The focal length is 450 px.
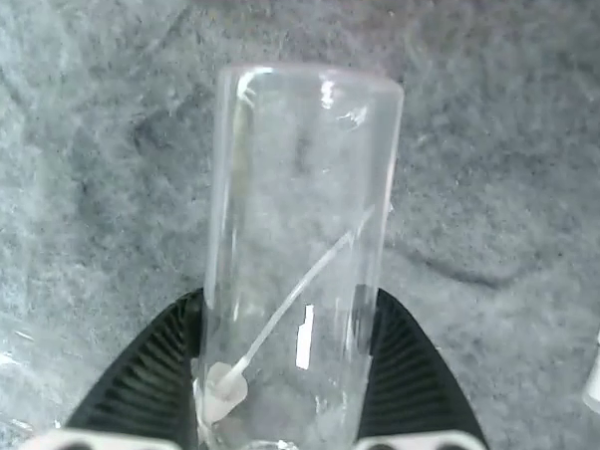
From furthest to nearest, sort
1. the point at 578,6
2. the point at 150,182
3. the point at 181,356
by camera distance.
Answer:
1. the point at 150,182
2. the point at 578,6
3. the point at 181,356

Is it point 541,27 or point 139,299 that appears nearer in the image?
point 541,27

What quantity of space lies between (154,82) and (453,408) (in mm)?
178

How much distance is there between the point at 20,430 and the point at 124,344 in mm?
85

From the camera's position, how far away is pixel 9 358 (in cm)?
23.7

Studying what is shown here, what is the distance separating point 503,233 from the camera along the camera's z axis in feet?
0.59

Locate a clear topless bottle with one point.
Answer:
[305,188]

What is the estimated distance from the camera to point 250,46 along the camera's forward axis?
0.19 metres

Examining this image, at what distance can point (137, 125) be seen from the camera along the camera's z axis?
0.20 m

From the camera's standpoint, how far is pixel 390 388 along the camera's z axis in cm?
9.4

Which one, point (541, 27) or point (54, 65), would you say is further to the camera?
point (54, 65)

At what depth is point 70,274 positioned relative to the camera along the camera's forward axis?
222 millimetres

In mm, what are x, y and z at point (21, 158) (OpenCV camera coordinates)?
(-134, -32, 220)

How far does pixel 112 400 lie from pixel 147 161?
0.456 ft

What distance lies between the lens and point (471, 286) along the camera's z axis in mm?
185

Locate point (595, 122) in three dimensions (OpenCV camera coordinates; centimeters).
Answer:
(11.1, -3.8, 16.8)

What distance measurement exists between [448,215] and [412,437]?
0.393ft

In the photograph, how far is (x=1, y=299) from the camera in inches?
9.16
